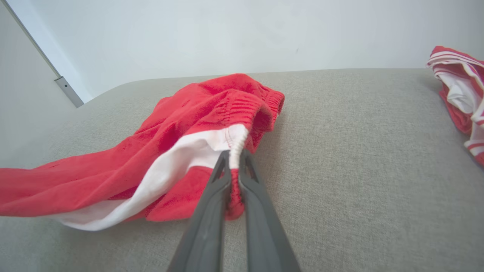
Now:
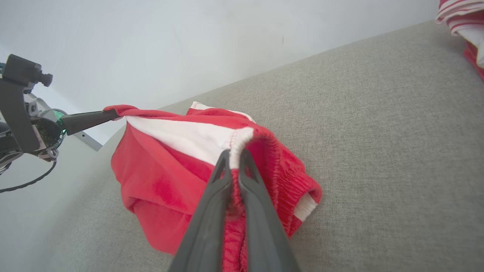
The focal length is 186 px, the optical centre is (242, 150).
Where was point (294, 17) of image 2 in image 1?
[313, 34]
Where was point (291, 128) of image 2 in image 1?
[303, 114]
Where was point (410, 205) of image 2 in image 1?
[389, 174]
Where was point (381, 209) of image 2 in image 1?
[368, 174]
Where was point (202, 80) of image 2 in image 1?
[212, 65]
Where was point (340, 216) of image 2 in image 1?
[338, 175]
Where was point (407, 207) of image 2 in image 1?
[386, 175]
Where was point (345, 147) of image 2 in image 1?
[346, 133]
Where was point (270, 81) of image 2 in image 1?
[284, 79]
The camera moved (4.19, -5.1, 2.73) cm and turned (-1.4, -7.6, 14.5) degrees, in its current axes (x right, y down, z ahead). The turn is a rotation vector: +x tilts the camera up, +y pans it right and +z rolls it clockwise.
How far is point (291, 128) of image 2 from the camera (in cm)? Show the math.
Match in image 1: (303, 114)
Lens distortion: small
Corrected for the turn = (303, 114) rotated by (1.4, 7.6, -14.5) degrees = (319, 89)
Shift in y = 89 − 128 = -39 px
Pixels from centre = 89 − 150 = -61 px
Depth = (focal length × move down − pixels from centre × move ahead) ÷ shift = (186 × (-5.1) − (-61) × 2.73) ÷ (-39) = (-948.6 − (-166.53)) ÷ (-39) = -782.07 ÷ (-39) = 20.1 cm
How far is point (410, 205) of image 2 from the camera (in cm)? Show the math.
Match in image 1: (389, 174)
Lens distortion: too large to triangulate
Estimated depth ≈ 10.9 cm
